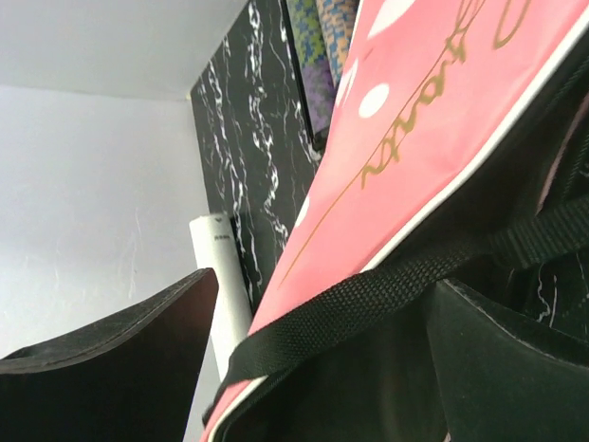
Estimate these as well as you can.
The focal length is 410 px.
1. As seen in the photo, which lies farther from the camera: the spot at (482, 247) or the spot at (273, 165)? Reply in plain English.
Of the spot at (482, 247) and the spot at (273, 165), the one farther from the camera is the spot at (273, 165).
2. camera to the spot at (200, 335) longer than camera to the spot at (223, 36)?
no
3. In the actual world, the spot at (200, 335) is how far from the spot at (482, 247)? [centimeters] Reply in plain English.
A straight line from the spot at (200, 335) to the spot at (482, 247) would be 9.7 cm long.
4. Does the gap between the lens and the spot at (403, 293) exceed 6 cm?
yes
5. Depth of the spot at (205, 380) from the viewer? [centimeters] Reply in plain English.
The z-distance from the camera to the spot at (205, 380) is 75.0 cm.
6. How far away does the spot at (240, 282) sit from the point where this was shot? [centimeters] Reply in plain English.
The spot at (240, 282) sits 64.0 cm from the camera.
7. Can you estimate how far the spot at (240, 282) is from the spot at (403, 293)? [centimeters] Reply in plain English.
A string stretched from the spot at (403, 293) to the spot at (240, 282) would measure 53.0 cm.
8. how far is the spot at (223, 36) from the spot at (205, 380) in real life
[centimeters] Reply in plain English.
A straight line from the spot at (205, 380) to the spot at (223, 36) would be 59.3 cm long.
